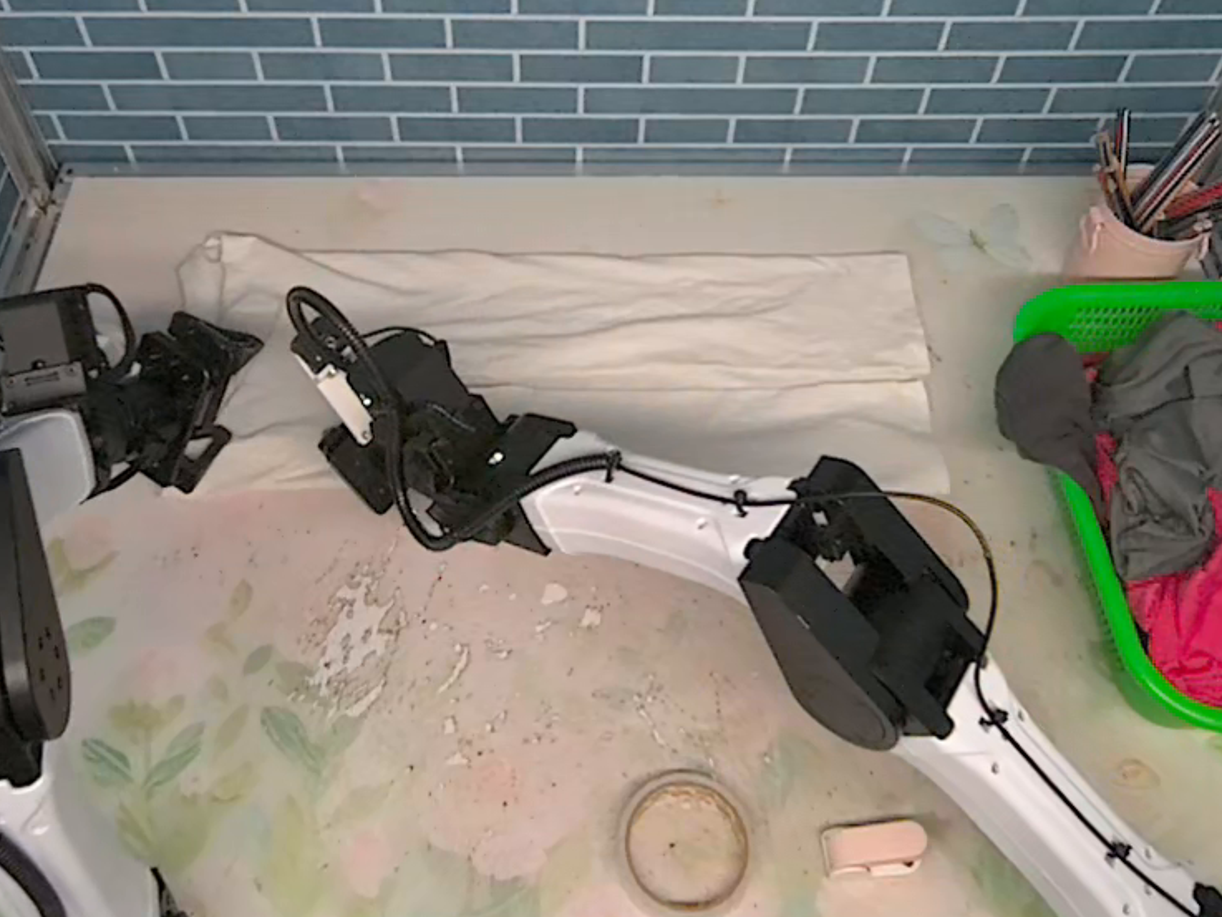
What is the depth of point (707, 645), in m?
0.92
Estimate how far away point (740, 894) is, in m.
0.80
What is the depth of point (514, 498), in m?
0.75
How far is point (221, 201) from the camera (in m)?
1.22
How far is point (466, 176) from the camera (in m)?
1.27
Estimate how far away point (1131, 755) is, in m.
0.87
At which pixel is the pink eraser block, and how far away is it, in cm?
(851, 848), 80.9 cm
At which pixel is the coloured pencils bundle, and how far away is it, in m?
(1179, 186), 1.072 m
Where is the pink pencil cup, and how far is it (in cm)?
(1103, 247), 106.4 cm
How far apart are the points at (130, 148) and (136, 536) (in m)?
0.46
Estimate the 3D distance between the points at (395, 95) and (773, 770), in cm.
70.2
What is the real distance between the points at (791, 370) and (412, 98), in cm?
45.9
